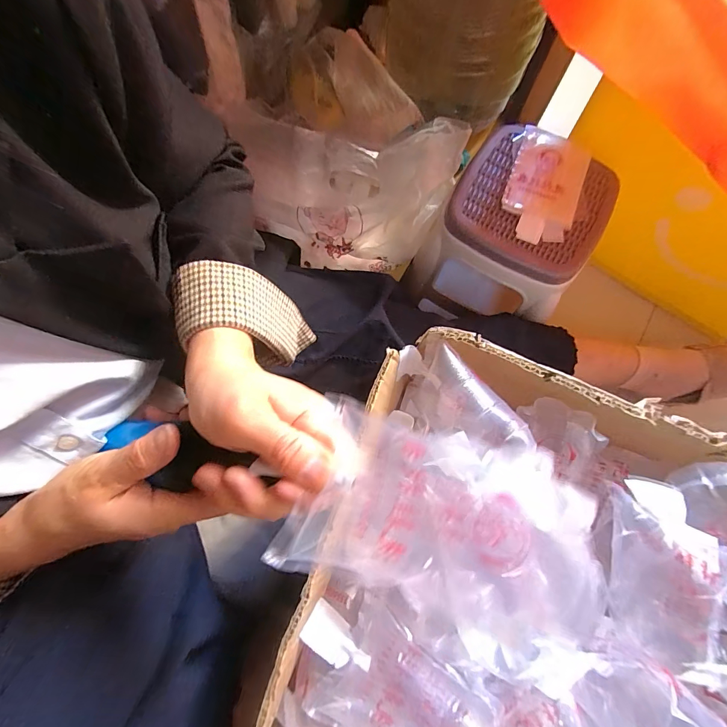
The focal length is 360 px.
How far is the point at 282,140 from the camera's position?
47.9 cm

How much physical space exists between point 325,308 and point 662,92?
42.5 cm

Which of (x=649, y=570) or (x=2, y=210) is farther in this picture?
(x=649, y=570)

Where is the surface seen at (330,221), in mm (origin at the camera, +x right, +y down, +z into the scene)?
(-45, -193, 493)

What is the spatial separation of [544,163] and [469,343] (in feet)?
1.330

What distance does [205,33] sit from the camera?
0.468 m

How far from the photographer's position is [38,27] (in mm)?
132

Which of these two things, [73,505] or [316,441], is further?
[73,505]

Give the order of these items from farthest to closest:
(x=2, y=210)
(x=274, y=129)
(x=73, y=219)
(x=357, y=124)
(x=357, y=124)
(x=274, y=129)
(x=73, y=219)
(x=2, y=210)

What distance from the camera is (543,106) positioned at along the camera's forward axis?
76.8 cm

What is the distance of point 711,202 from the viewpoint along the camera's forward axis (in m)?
0.521

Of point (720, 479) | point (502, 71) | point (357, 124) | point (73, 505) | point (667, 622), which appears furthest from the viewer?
point (357, 124)

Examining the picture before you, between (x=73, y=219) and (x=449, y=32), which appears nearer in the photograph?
(x=73, y=219)

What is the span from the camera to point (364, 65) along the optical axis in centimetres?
61.6

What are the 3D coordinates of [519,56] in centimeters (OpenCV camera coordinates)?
(22.5, -44.4, 52.3)

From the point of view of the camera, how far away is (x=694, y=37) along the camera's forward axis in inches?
12.94

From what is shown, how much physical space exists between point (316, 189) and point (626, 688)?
23.80 inches

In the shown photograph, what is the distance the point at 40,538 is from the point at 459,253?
1.779ft

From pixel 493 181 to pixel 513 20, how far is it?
0.189 meters

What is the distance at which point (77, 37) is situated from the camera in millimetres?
141

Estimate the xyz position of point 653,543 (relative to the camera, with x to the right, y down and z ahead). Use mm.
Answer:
(223, 139, 278)

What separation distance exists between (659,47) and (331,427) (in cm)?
48.6

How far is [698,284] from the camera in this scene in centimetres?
62.2
